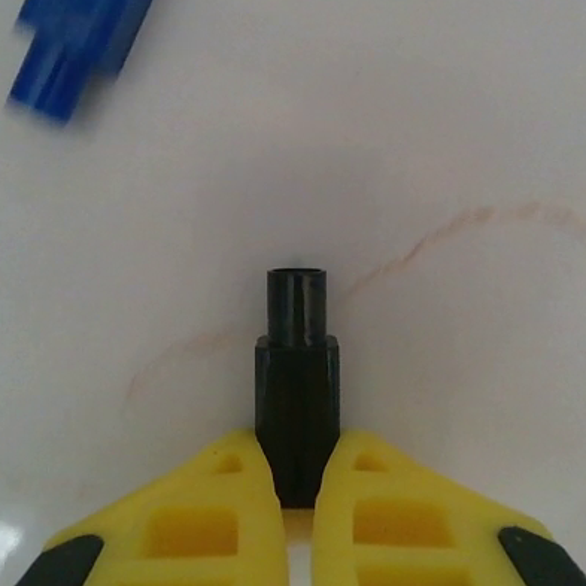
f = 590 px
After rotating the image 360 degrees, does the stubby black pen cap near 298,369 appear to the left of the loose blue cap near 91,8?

no

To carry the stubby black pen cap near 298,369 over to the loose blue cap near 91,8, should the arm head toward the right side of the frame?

no

